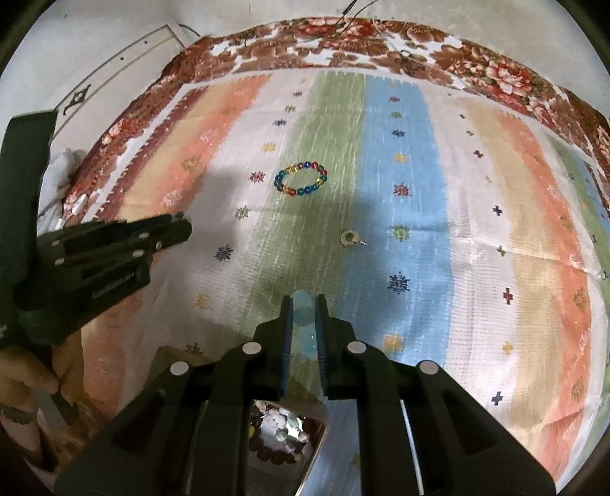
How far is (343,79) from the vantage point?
410 millimetres

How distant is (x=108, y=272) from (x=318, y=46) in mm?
765

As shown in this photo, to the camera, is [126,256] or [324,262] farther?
[324,262]

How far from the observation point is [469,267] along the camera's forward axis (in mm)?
211

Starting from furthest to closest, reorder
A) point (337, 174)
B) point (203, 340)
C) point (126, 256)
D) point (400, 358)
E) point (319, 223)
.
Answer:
point (337, 174), point (319, 223), point (203, 340), point (400, 358), point (126, 256)

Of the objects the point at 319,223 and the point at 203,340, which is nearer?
the point at 203,340

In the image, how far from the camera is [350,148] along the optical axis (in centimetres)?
30.7

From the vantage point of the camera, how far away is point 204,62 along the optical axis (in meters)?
0.579

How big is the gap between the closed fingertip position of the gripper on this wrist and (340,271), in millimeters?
109

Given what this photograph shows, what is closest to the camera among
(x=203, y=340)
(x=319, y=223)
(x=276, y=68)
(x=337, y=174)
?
(x=203, y=340)

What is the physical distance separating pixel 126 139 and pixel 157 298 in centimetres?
51.8

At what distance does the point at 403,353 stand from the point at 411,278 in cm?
7.5

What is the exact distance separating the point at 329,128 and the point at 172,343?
0.365m

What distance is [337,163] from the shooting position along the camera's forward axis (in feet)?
0.976

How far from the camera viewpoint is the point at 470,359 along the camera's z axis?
0.168 m

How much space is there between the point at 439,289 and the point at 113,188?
0.589 m

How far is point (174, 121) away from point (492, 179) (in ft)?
2.131

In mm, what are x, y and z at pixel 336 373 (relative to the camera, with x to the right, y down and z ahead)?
(10, 42, 69)

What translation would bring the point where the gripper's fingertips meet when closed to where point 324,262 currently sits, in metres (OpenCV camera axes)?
(0.018, -0.020, 0.110)

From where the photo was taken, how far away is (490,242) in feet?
0.718

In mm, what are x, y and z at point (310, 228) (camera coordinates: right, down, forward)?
(6, -20, 259)

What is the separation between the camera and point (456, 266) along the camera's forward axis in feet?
0.703

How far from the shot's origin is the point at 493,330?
0.175 m

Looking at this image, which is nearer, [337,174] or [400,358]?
[400,358]

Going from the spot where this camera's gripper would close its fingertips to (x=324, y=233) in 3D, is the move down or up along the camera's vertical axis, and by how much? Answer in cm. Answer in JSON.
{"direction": "up", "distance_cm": 5.1}

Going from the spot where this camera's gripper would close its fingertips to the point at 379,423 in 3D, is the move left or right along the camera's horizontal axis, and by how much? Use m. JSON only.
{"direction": "right", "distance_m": 0.018}

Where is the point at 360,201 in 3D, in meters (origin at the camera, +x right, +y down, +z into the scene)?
(0.065, -0.054, 0.267)
